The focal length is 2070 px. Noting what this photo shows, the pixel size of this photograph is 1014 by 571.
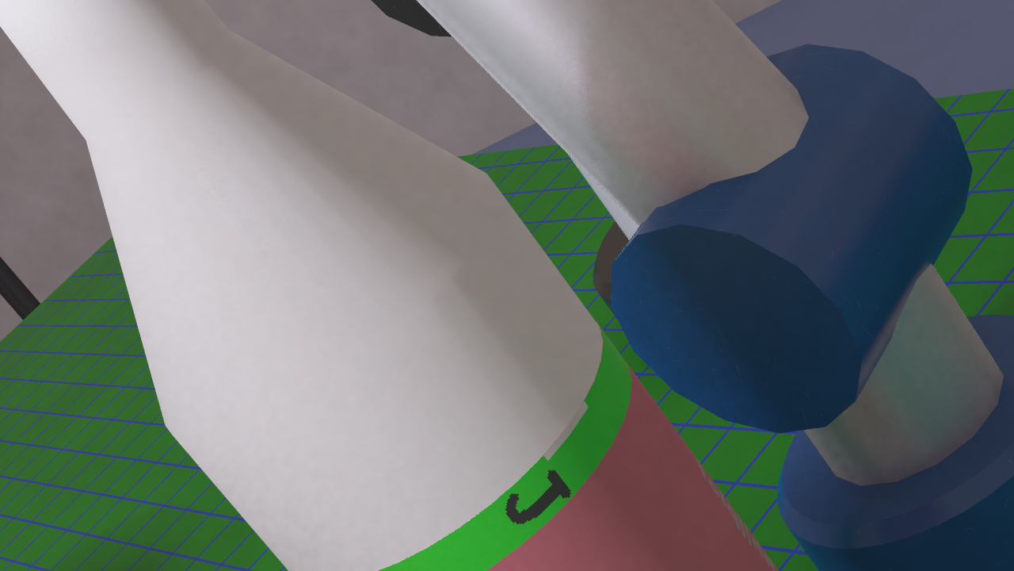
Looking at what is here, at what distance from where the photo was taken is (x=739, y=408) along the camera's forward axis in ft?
1.65

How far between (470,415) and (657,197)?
0.14 metres

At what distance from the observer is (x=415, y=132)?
3.20m

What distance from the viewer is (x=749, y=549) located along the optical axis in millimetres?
406

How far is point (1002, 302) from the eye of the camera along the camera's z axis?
617 mm

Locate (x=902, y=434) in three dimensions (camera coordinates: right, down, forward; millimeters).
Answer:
(96, 36, 503)

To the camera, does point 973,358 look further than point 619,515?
Yes

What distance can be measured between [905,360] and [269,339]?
197mm

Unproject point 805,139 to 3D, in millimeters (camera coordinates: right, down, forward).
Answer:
(70, -34, 483)

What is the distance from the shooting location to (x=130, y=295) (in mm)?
374

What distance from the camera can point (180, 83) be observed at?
354 mm

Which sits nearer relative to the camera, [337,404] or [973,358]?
[337,404]

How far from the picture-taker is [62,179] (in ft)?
11.20

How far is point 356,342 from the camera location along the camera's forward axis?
1.153 feet

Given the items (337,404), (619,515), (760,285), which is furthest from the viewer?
(760,285)

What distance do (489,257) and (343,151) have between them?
0.104 feet

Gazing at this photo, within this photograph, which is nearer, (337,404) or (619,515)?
(337,404)

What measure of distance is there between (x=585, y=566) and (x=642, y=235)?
0.12 meters

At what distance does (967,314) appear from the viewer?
62.3 centimetres

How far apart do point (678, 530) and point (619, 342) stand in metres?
0.36

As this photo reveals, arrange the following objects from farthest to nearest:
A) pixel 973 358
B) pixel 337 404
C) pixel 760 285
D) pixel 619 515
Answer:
pixel 973 358 > pixel 760 285 > pixel 619 515 > pixel 337 404

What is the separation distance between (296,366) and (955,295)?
0.33 meters

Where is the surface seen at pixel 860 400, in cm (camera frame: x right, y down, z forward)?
(8.5, 2.8, 49.9)
